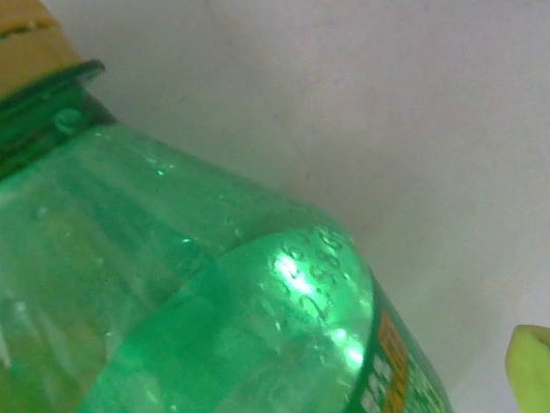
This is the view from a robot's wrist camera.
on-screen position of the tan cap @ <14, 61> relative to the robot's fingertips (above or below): above
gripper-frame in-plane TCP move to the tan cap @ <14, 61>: left 1.8 inches and up 2.5 inches
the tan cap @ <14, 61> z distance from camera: 2.4 inches
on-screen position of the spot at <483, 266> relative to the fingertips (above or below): above
